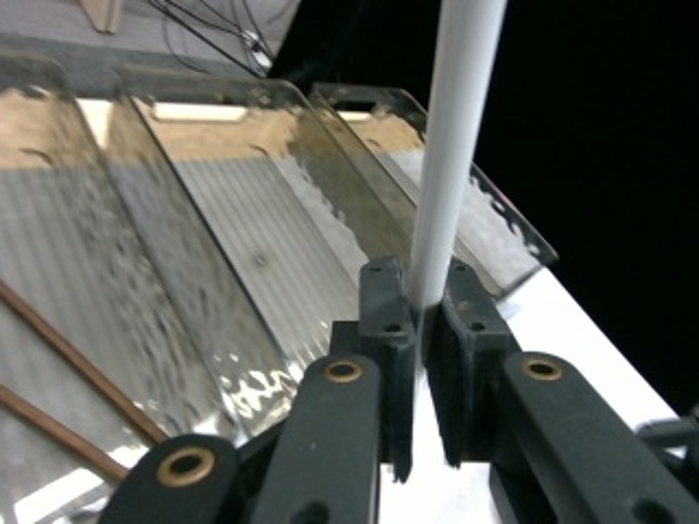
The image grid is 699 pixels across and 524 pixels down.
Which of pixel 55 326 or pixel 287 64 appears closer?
pixel 55 326

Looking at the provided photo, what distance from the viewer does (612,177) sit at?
3.387 feet

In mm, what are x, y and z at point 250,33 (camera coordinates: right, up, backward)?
(-371, 858, -1795)

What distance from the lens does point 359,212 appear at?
39.5 cm

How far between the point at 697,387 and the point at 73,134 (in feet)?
4.09

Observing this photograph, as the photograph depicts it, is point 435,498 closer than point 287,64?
Yes

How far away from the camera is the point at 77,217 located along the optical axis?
0.32 meters

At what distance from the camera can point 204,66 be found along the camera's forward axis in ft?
5.44

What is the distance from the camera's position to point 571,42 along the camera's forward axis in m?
1.03

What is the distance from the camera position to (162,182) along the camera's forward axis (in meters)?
0.30

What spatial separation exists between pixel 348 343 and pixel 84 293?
259 millimetres

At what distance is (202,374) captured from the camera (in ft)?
0.74

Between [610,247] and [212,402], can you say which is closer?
[212,402]

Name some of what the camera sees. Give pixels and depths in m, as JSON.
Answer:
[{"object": "white chopstick", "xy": [457, 132], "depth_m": 0.068}]

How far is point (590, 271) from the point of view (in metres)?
1.11

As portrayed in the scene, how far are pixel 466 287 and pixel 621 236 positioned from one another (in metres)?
1.13

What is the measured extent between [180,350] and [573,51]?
111.1 cm

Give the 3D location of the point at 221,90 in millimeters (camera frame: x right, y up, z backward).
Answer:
(-103, 139, -389)
